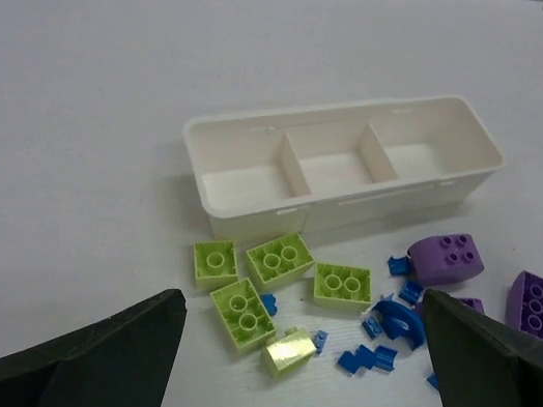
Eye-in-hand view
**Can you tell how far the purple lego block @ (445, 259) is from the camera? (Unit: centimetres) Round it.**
It's 34 cm away.

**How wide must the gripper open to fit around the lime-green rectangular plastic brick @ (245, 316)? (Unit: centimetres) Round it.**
I'd say 3 cm.

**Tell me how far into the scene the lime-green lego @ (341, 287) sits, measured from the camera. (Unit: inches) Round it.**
The lime-green lego @ (341, 287) sits about 13 in away.

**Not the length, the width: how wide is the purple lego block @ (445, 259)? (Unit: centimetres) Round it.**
The purple lego block @ (445, 259): about 6 cm.

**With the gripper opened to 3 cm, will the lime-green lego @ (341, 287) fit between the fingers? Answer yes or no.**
No

